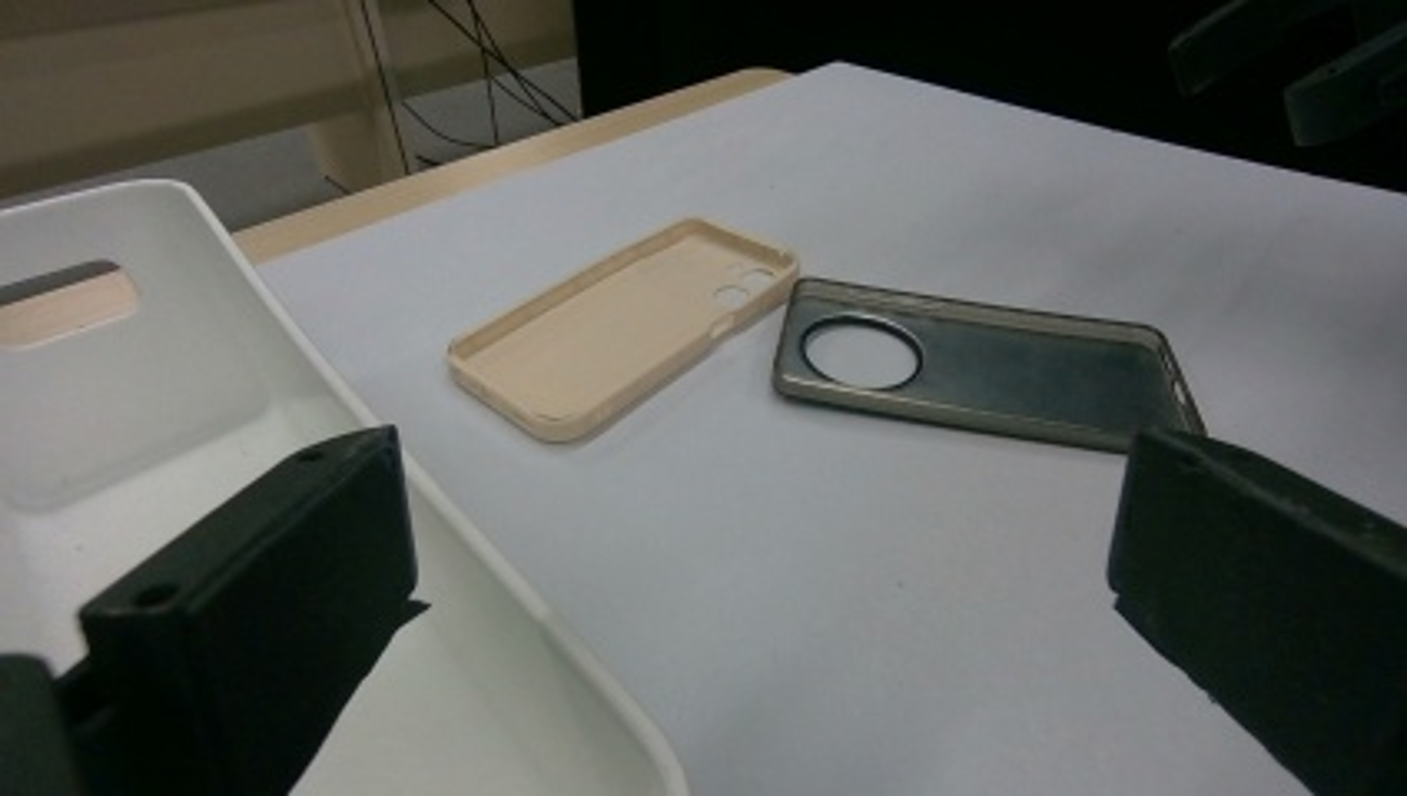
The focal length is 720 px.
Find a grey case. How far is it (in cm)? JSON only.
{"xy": [980, 359], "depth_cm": 31.8}
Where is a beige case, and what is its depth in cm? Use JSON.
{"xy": [622, 326], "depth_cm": 33.7}
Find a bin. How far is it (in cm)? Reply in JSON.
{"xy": [200, 363], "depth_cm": 25.9}
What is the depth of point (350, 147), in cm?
178.8
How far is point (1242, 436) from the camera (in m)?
0.284
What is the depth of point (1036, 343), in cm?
32.6
